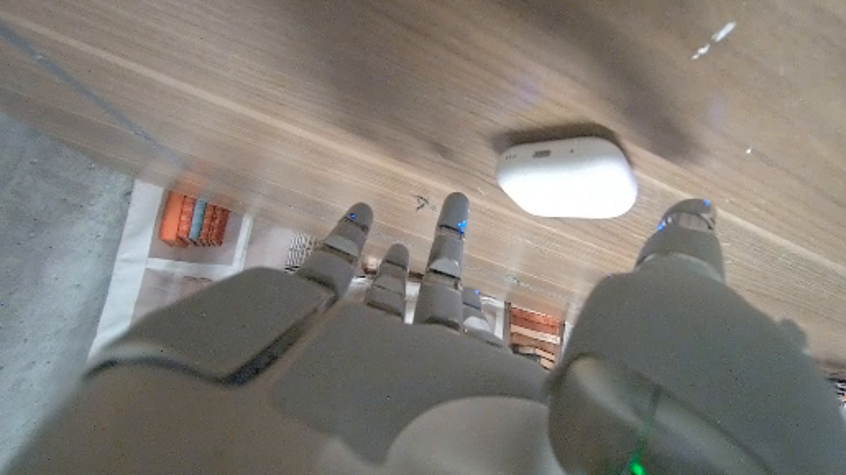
Give an estimate of the overall length of the case at (x=565, y=178).
[A] 6 cm [B] 10 cm
=> [A] 6 cm
